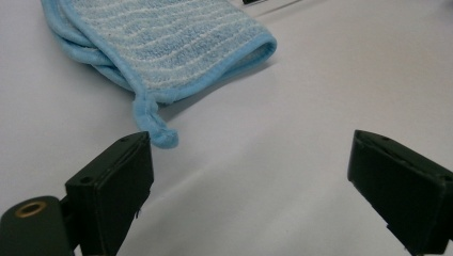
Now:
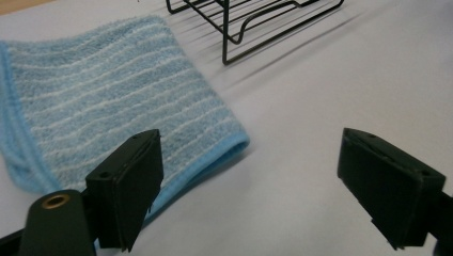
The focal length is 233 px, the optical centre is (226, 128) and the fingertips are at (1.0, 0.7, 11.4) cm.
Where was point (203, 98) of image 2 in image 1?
[233, 12]
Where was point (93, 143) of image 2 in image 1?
[139, 34]
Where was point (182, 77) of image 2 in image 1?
[212, 0]
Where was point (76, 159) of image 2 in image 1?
[125, 43]
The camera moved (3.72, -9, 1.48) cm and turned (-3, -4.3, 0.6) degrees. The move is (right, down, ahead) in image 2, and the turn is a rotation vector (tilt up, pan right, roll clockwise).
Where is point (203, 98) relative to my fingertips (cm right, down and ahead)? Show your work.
In image 1: (233, 12)
Lens distortion: small
Without the rotation = (233, 12) rotated by (3, 4.3, -0.6) degrees = (250, -4)
Disparity in y = -4 - 98 = -102 px
Pixels from centre = -4 - 128 = -132 px
Depth = (focal length * move down - pixels from centre * move ahead) / disparity = (233 * (-9) - (-132) * 1.48) / (-102) = (-2097 - (-195.36)) / (-102) = -1901.64 / (-102) = 18.6 cm
Right of the camera = (x - centre x) * depth / focal length = (203 - 226) * 18.6 / 233 = -1.8 cm
Down from the camera = (y - centre y) * depth / focal length = (98 - 128) * 18.6 / 233 = -2.4 cm
Offset = (right, down, depth) - fingertips = (-1.8, -2.4, 18.6) - (1.0, 0.7, 11.4) = (-2.8, -3.1, 7.2) cm
Between the fingers? no
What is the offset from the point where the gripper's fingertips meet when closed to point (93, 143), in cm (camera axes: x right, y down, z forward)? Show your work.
In image 1: (139, 34)
Lens distortion: small
Without the rotation = (139, 34) rotated by (3, 4.3, -0.6) degrees = (156, 23)
Disparity in y = 23 - 143 = -120 px
Pixels from centre = 23 - 128 = -105 px
Depth = (focal length * move down - pixels from centre * move ahead) / disparity = (233 * (-9) - (-105) * 1.48) / (-120) = (-2097 - (-155.4)) / (-120) = -1941.6 / (-120) = 16.2 cm
Right of the camera ~ -9.4 cm
Down from the camera ~ 1.1 cm
Offset = (right, down, depth) - fingertips = (-9.4, 1.1, 16.2) - (1.0, 0.7, 11.4) = (-10.4, 0.4, 4.8) cm
Between the fingers? no
